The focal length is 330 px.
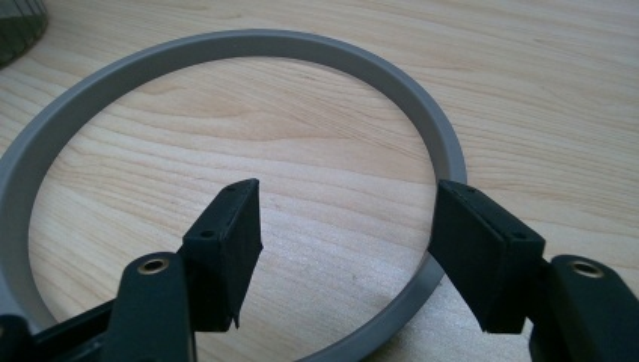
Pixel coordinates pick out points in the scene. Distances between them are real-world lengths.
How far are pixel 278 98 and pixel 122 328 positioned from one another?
6.45 inches

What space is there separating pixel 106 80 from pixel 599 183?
0.268 meters

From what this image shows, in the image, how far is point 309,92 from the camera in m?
0.201

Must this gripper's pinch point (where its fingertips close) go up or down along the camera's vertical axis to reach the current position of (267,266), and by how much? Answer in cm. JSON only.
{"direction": "down", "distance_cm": 2.8}

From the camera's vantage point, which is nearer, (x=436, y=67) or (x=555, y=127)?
(x=555, y=127)

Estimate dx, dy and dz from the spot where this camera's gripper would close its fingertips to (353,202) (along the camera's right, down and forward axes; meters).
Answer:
(0.007, 0.004, 0.038)

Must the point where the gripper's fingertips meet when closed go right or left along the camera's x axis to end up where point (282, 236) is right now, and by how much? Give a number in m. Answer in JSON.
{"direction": "left", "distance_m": 0.024}

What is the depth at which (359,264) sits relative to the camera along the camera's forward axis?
132 millimetres

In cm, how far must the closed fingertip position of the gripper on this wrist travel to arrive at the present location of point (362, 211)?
3.8

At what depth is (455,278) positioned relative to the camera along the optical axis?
85mm

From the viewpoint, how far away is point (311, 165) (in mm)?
165

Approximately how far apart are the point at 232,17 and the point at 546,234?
0.256 meters

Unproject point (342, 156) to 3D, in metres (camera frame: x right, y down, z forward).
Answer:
(0.012, -0.013, 0.169)

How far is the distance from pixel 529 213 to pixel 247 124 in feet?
0.484

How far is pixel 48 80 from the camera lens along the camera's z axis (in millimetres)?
205

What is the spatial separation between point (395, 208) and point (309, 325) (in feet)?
0.207

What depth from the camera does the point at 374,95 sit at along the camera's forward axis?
0.200 metres

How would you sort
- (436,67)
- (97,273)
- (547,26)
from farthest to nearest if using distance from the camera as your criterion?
1. (547,26)
2. (436,67)
3. (97,273)

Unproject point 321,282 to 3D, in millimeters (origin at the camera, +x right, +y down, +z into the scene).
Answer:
(1, 40, 127)

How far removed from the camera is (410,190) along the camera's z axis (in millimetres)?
156

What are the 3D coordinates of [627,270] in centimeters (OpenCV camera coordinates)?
(12.6, 3.7, 13.2)

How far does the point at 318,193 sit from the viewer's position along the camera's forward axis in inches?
6.05

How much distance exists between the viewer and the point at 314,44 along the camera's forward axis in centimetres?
21.3

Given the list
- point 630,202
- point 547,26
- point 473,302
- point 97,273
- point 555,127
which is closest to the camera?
point 473,302

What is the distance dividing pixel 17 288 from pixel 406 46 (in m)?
0.249

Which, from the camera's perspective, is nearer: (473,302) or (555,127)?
(473,302)
